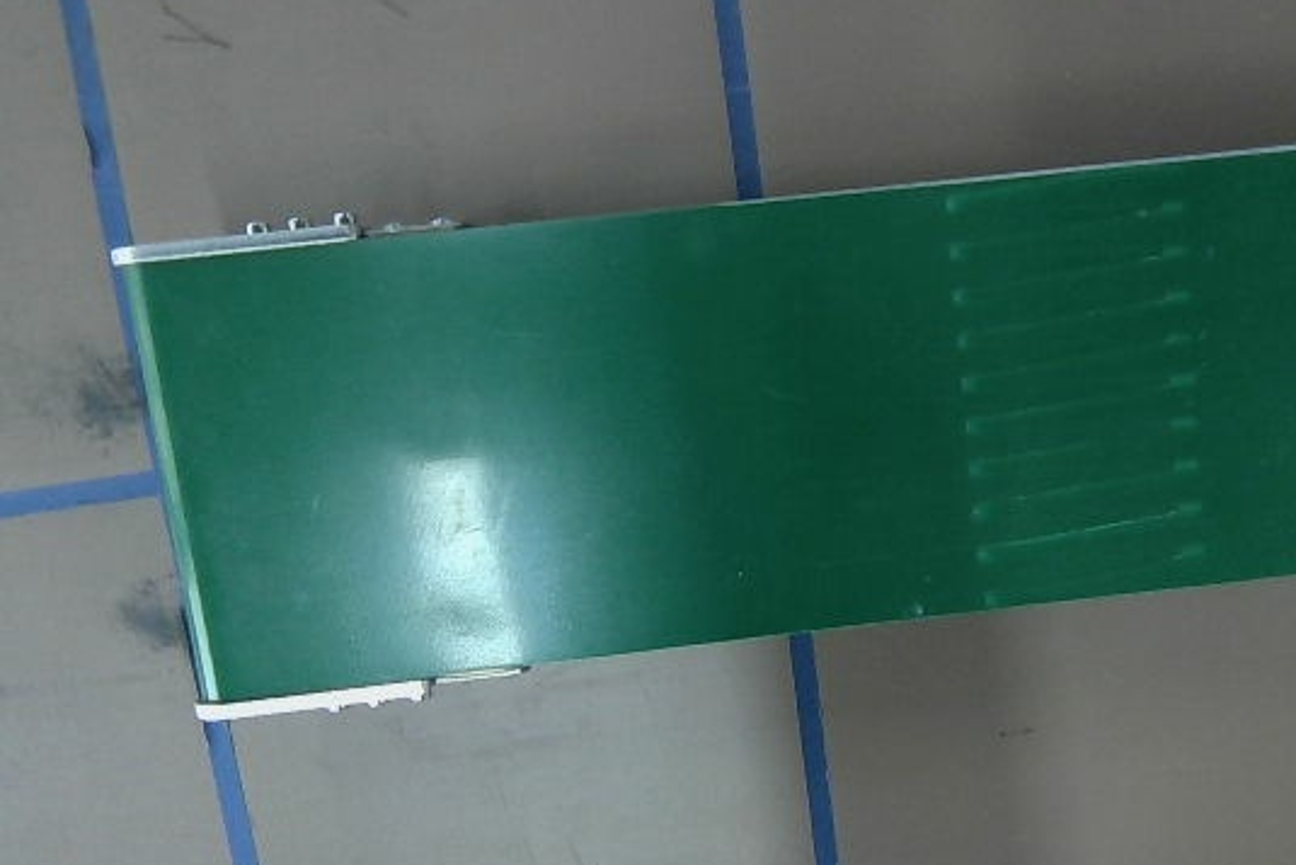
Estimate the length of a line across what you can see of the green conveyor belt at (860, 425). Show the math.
Real size ≈ 14.7 cm
Edges: (837, 195), (881, 619)
Size in pixels = √((881 - 837)² + (619 - 195)²) = 426 px
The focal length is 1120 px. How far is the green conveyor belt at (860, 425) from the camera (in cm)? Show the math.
Distance = focal length × real size / size in pixels = 1120 × 14.7 / 426 = 38.6 cm
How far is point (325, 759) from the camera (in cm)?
46.3
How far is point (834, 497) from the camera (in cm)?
39.2
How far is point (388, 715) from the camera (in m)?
0.462
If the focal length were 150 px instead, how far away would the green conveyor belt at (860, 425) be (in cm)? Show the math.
Distance = focal length × real size / size in pixels = 150 × 14.7 / 426 = 5.2 cm
